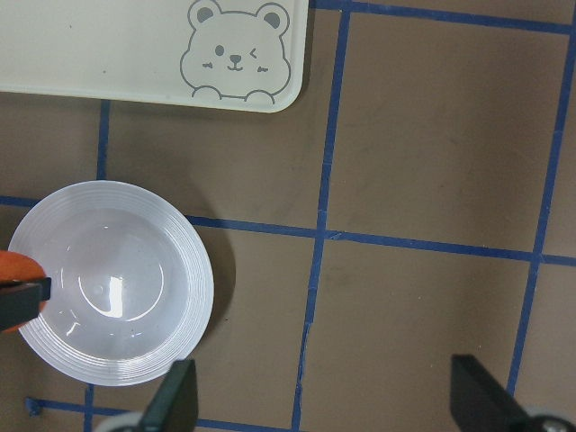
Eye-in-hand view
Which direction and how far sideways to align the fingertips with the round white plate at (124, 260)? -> Left: 8 inches.
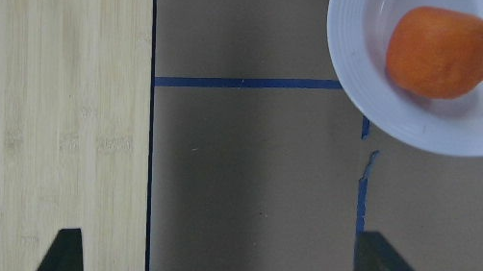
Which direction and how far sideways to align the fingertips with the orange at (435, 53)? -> Right: 7 inches.
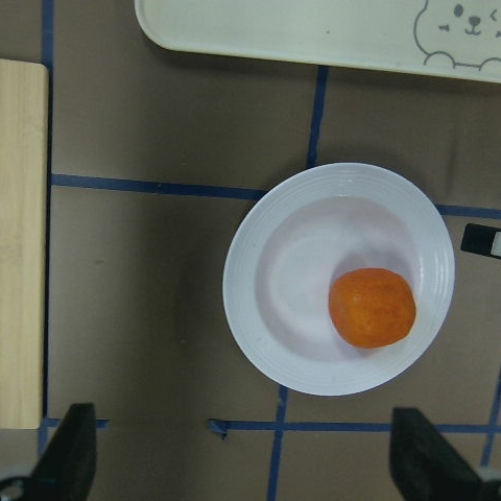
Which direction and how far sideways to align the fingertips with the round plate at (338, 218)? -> Right: 5 inches.
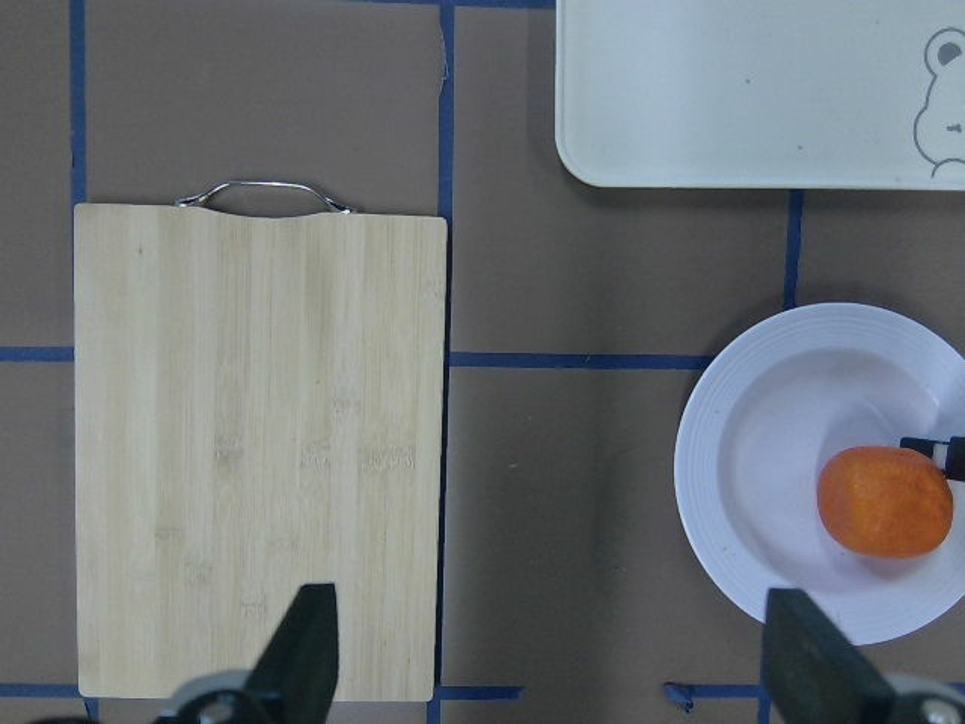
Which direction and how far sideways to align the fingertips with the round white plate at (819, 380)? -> Right: 8 inches.
